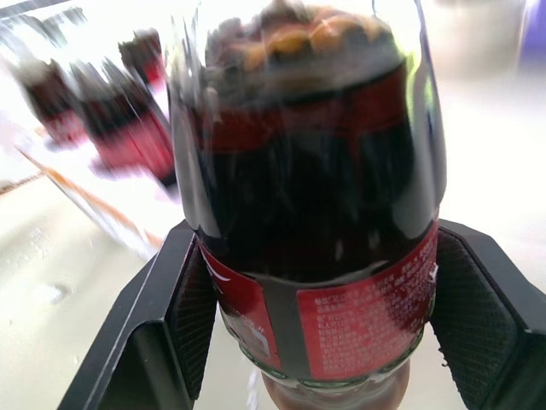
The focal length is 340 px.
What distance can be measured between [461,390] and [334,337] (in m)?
0.032

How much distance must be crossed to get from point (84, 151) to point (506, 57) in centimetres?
44.5

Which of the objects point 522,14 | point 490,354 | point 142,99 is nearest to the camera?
point 490,354

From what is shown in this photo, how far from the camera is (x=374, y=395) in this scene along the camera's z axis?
0.076 m

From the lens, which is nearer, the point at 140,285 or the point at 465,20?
the point at 140,285

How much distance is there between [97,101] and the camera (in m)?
0.195

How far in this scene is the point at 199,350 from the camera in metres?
0.069

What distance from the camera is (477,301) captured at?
0.064 m

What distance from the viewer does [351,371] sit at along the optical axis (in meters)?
0.065

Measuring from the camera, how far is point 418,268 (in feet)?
0.203

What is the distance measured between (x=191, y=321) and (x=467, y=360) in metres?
0.055

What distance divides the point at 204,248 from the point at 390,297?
36 millimetres

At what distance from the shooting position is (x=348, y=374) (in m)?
0.065

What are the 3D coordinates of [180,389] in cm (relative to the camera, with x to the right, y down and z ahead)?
(-1.7, 3.5, 6.4)

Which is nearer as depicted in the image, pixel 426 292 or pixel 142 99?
pixel 426 292

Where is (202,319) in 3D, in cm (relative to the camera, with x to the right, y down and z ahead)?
(-1.4, 2.4, 7.1)

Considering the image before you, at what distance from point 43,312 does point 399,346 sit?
310 millimetres

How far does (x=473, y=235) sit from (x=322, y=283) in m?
0.040

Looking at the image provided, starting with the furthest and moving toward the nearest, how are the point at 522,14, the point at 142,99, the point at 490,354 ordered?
the point at 522,14 > the point at 142,99 > the point at 490,354

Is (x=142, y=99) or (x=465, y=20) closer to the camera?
(x=142, y=99)

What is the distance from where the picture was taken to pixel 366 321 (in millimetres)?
60

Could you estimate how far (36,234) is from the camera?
0.367 metres

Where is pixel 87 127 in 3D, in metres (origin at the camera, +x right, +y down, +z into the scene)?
(-0.111, -0.047, 0.204)
